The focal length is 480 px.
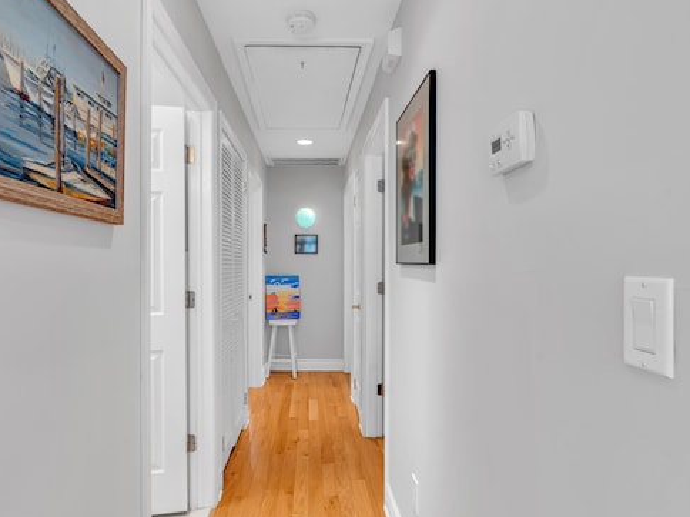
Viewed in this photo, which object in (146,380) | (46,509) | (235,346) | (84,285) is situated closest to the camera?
(46,509)

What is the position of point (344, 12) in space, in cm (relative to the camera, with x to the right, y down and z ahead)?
(-1, -115, 227)

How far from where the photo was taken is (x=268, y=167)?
18.3 ft

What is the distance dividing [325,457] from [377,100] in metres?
2.31

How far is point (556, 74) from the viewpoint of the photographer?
85 centimetres

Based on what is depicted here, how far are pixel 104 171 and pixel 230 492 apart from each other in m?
2.11

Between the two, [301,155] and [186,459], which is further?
[301,155]

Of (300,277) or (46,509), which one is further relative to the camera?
(300,277)

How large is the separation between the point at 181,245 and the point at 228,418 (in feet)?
4.29

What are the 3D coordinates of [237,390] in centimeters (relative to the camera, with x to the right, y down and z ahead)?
(-78, 95, 335)

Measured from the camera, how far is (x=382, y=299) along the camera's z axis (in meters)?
3.49

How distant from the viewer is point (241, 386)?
353 cm

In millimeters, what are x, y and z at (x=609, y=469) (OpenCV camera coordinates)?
(372, 300, 703)

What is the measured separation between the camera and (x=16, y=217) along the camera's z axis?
800mm

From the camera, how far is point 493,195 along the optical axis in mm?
1136

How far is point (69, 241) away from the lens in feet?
3.23

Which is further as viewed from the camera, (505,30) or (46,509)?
(505,30)

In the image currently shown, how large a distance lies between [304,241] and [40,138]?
15.6 feet

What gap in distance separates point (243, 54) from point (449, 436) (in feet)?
7.40

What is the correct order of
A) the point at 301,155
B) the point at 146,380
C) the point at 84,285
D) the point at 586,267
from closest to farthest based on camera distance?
the point at 586,267 < the point at 84,285 < the point at 146,380 < the point at 301,155

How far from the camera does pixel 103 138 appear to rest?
43.7 inches

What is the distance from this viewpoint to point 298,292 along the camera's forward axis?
540 centimetres

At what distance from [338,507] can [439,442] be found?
1.22 metres
